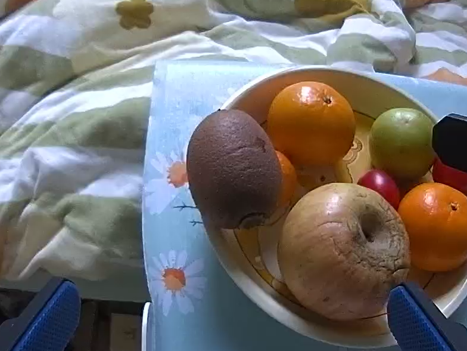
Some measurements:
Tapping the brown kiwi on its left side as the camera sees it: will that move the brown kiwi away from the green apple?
no
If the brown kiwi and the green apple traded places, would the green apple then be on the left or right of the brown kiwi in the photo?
left
